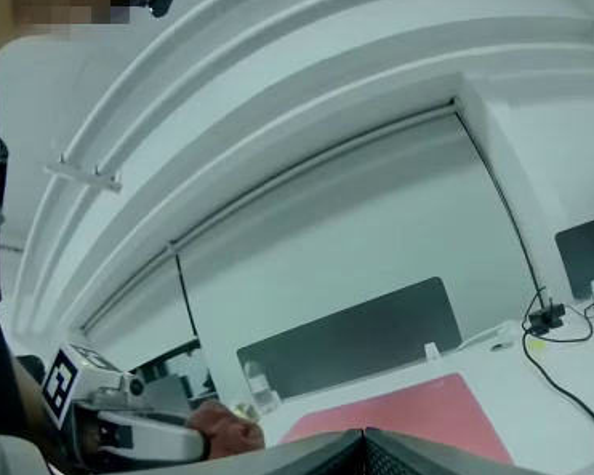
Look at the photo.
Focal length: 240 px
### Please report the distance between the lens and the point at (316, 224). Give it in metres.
1.188 metres.

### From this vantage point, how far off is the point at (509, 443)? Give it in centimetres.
14.1 centimetres.

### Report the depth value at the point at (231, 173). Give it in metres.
1.269 metres.

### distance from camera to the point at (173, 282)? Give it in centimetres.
156.6 centimetres.

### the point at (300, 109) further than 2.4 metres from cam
No.

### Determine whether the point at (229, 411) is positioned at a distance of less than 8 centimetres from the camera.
No.

